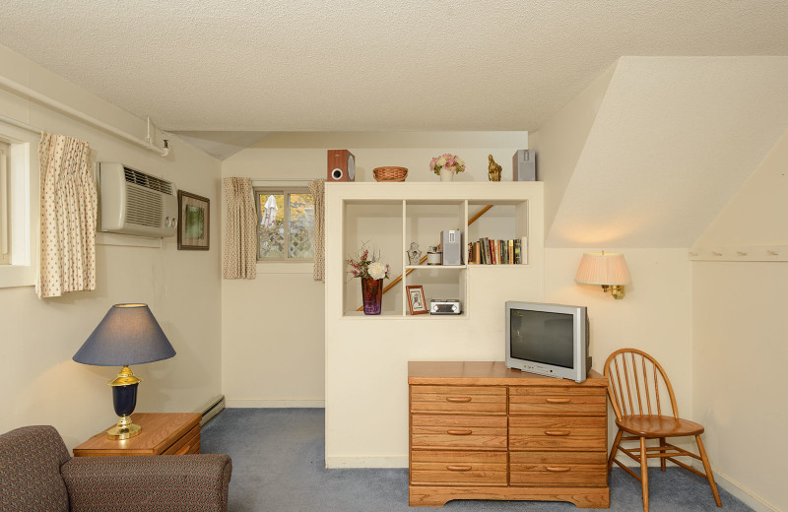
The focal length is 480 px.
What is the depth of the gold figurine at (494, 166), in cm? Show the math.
Edge pixels: (491, 154), (490, 181)
True size ≈ 18.9 cm
Size in pixels = √((491 − 490)² + (181 − 154)²) = 27 px
Depth = focal length × true size / size in pixels = 480 × 18.9 / 27 = 336.0 cm
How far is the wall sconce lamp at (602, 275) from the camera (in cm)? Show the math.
Edge pixels: (580, 261), (630, 281)
True size ≈ 33.0 cm
Size in pixels = √((630 − 580)² + (281 − 261)²) = 54 px
Depth = focal length × true size / size in pixels = 480 × 33.0 / 54 = 293.3 cm
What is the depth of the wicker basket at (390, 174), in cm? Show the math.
Edge pixels: (372, 173), (408, 173)
True size ≈ 24.3 cm
Size in pixels = 408 − 372 = 36 px
Depth = focal length × true size / size in pixels = 480 × 24.3 / 36 = 324.0 cm
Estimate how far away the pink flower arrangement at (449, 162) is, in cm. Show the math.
Edge pixels: (429, 166), (464, 163)
True size ≈ 24.9 cm
Size in pixels = √((464 − 429)² + (166 − 163)²) = 35 px
Depth = focal length × true size / size in pixels = 480 × 24.9 / 35 = 341.5 cm
